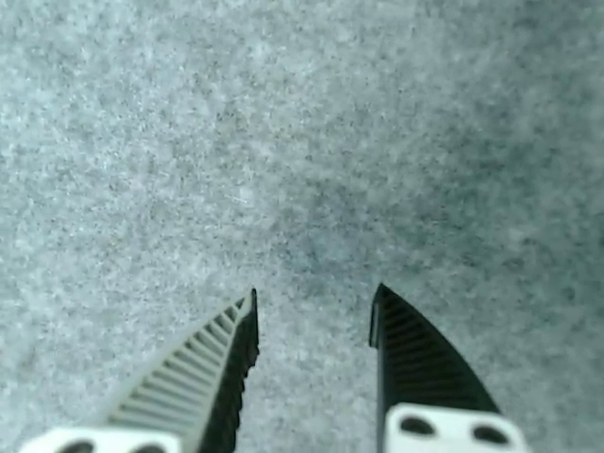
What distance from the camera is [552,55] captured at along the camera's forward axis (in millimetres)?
113

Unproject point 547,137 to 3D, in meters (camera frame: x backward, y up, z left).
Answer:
(-0.116, 0.023, -0.069)

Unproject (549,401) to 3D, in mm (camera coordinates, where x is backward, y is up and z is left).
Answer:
(-128, -53, -77)

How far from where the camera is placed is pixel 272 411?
0.460ft

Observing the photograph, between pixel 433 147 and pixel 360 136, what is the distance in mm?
21

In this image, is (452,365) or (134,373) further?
(134,373)

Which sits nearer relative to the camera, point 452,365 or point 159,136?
point 452,365

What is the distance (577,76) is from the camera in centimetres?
11.3

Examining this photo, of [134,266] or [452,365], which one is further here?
[134,266]

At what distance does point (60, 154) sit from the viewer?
13.9 cm

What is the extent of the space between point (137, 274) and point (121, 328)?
0.020m

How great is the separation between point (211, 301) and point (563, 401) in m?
0.111

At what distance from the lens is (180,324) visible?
14.1 centimetres

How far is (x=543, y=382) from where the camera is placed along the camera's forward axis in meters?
0.127

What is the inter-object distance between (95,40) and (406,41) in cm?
9.2

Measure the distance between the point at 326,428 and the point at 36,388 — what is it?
102 millimetres

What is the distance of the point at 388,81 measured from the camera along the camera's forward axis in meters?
0.120

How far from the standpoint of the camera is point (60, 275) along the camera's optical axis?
0.145 metres

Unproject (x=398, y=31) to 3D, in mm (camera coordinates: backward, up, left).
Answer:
(-118, 52, -29)

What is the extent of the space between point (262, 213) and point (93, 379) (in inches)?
3.28

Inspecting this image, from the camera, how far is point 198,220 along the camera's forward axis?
135 mm
